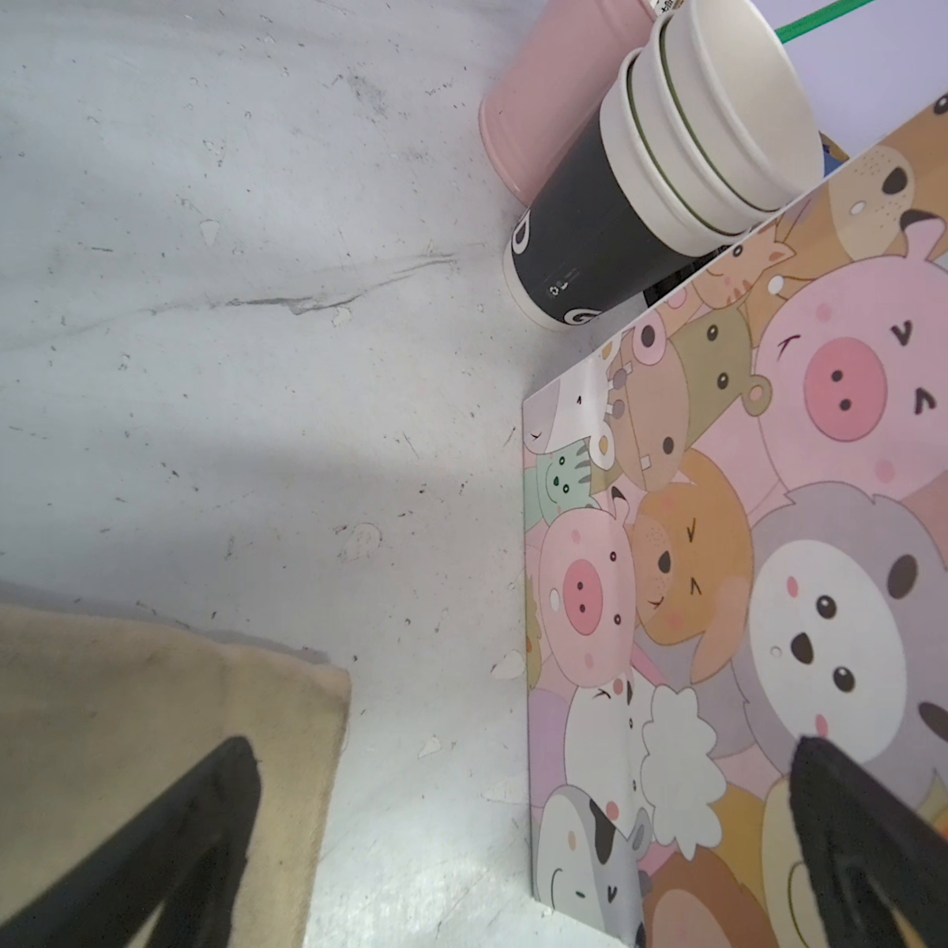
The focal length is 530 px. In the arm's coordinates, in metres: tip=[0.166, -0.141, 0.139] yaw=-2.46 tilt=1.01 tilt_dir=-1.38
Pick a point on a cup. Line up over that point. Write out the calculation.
Cup: pixel (607, 231)
Spot straight below the gripper: (337, 733)
Offset right in the image ≈ 0.073 m
Offset up in the image ≈ 0.191 m
Image right, in the arm's axes = (cos(yaw), sin(yaw)) = (cos(-2.46), sin(-2.46)) = (-0.777, -0.630)
Image up, in the arm's axes = (-sin(yaw), cos(yaw)) = (0.630, -0.777)
Move = offset right * image right + offset up * image up = 0.073 * (-0.777, -0.630) + 0.191 * (0.630, -0.777) = (0.064, -0.194) m
Target = tip + move = (0.166, -0.141) + (0.064, -0.194) = (0.230, -0.335) m
Distance to move = sqrt(0.064^2 + (-0.194)^2) = 0.204 m
Lined up before moving (within 0.02 m)? 0.204 >= 0.02, so no
